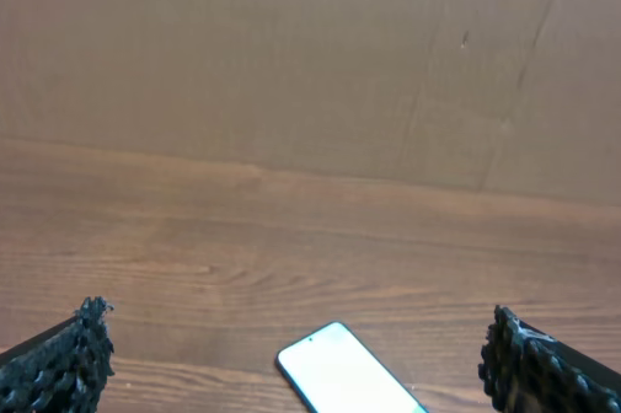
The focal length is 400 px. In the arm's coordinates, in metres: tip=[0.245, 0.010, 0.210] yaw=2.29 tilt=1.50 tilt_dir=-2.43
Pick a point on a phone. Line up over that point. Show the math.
Phone: at (343, 382)
Spot straight below the gripper: below the picture
Gap right in the picture ≈ 0.062 m
Gap up in the picture ≈ 0.138 m
Picture right, in the arm's axes = (cos(yaw), sin(yaw)) = (cos(2.29), sin(2.29)) = (-0.659, 0.752)
Picture up, in the arm's axes = (-sin(yaw), cos(yaw)) = (-0.752, -0.659)
Move = gap right × picture right + gap up × picture up = 0.062 × (-0.659, 0.752) + 0.138 × (-0.752, -0.659) = (-0.145, -0.044) m
Target = tip + move = (0.245, 0.010) + (-0.145, -0.044) = (0.100, -0.034) m
Distance to move = √((-0.145)² + (-0.044)²) = 0.152 m
Lined up already (within 0.02 m)? 0.152 ≥ 0.02, so no
